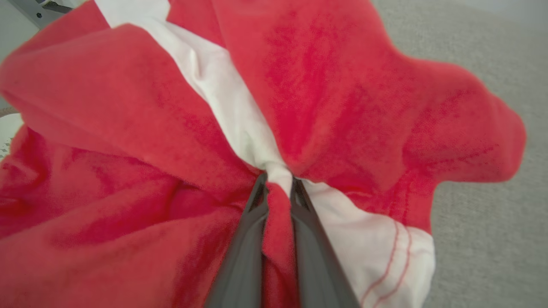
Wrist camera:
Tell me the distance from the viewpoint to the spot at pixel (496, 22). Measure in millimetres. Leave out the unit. 118
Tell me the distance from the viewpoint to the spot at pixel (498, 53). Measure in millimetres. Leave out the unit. 107
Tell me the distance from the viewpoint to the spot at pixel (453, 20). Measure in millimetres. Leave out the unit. 117
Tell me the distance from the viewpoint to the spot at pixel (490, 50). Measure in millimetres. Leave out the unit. 107
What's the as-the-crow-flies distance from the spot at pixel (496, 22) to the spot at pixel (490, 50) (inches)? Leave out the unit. 1.2
